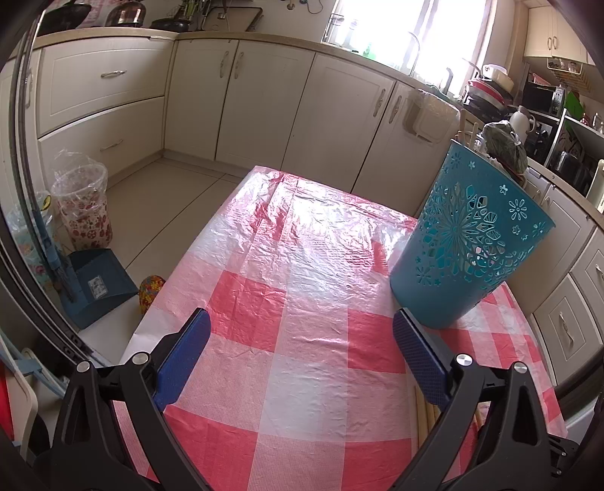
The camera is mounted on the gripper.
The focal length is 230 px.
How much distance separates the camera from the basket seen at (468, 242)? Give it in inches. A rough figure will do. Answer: 6 inches
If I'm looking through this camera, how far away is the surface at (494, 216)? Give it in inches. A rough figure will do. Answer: 5 inches
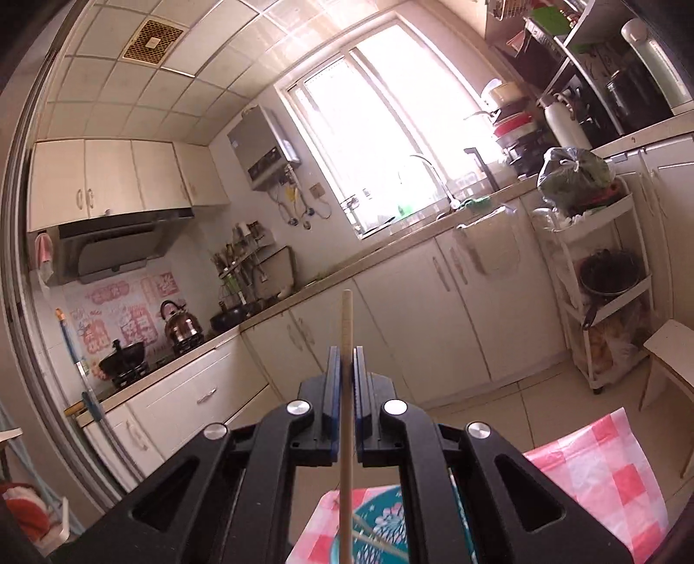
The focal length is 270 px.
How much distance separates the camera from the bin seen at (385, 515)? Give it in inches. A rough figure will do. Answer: 8 inches
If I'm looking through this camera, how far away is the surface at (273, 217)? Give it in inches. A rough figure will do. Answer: 69 inches
